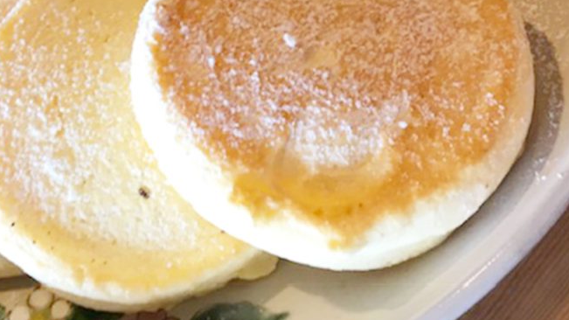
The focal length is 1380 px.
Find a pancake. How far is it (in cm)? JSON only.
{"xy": [330, 90], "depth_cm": 36.9}
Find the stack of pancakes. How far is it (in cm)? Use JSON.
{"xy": [192, 113], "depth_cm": 36.8}
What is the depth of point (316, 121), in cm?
36.6
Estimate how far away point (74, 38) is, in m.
0.416
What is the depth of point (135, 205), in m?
0.389
